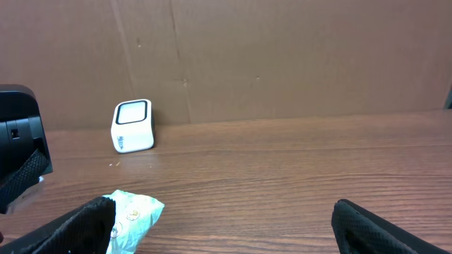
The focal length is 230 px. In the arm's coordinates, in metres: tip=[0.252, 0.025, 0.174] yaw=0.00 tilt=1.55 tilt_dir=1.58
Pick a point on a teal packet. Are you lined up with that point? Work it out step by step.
Teal packet: at (138, 207)
Going straight down, the gripper lands: below the picture
Error right in the picture ≈ -0.087 m
Error up in the picture ≈ 0.084 m
Picture right, in the arm's axes = (cos(yaw), sin(yaw)) = (cos(0.00), sin(0.00)) = (1.000, 0.000)
Picture up, in the arm's axes = (-sin(yaw), cos(yaw)) = (0.000, 1.000)
Move = error right × picture right + error up × picture up = -0.087 × (1.000, 0.000) + 0.084 × (0.000, 1.000) = (-0.087, 0.084) m
New position = tip + move = (0.252, 0.025) + (-0.087, 0.084) = (0.165, 0.109) m
Distance to move = √((-0.087)² + 0.084²) = 0.121 m
Lined up (within 0.02 m)? 0.121 ≥ 0.02, so no
